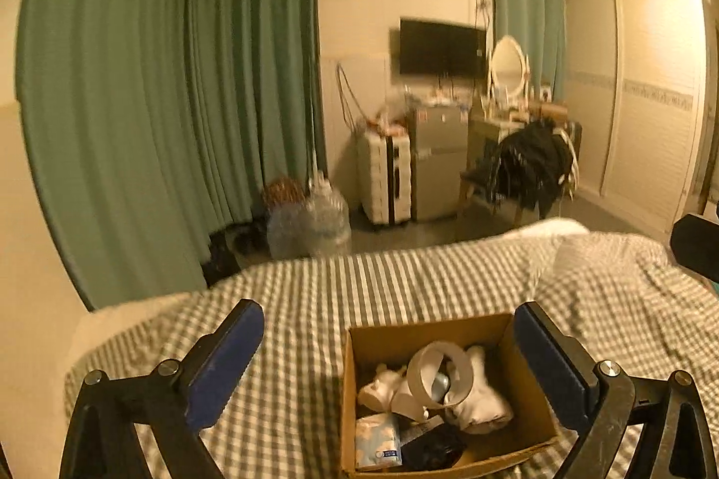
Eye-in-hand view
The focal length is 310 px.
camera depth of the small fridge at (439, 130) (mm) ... 1883
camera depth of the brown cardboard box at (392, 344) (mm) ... 352
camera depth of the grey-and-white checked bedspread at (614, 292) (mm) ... 426
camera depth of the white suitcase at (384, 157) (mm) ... 1801
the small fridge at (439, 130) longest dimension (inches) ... 29.6
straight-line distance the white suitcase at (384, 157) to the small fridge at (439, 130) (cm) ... 41.0
